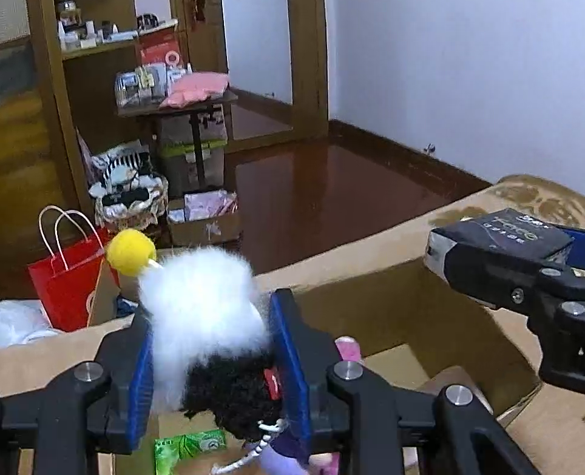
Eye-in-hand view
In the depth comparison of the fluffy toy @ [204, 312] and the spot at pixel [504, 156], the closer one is the fluffy toy @ [204, 312].
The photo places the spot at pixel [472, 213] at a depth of 0.537m.
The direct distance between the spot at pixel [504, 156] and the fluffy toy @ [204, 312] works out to 1.643m.
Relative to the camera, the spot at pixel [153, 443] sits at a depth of 0.230m.
